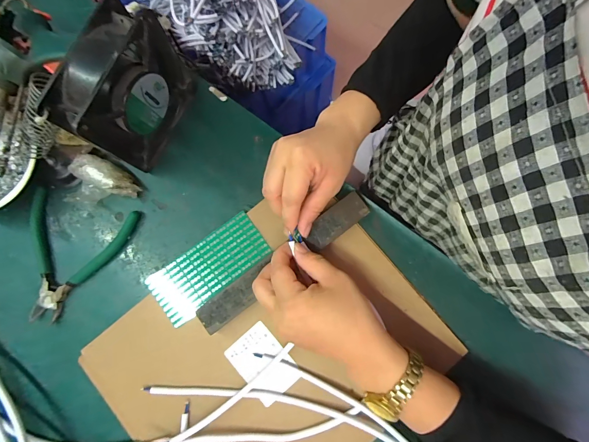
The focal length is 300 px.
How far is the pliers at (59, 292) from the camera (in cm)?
31.8
